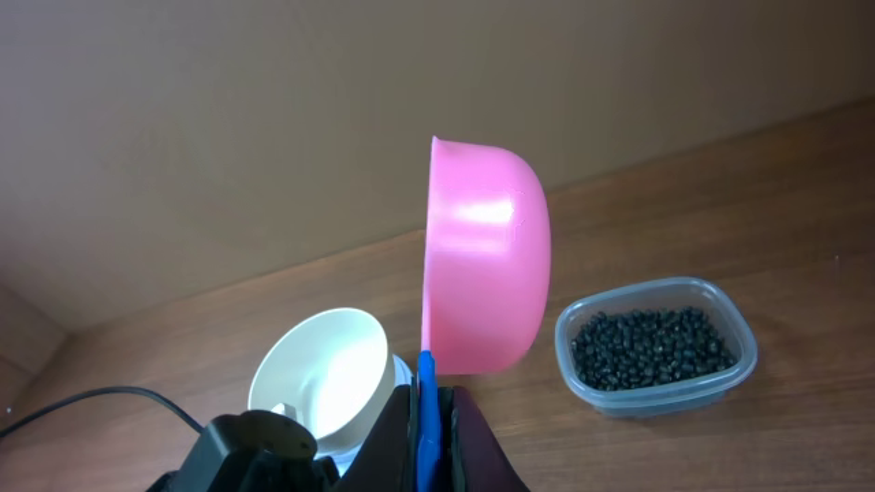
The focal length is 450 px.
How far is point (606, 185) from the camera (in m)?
0.678
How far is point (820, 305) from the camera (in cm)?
43.6
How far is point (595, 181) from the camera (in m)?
0.695
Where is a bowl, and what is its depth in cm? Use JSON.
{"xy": [676, 293], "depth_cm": 43.3}
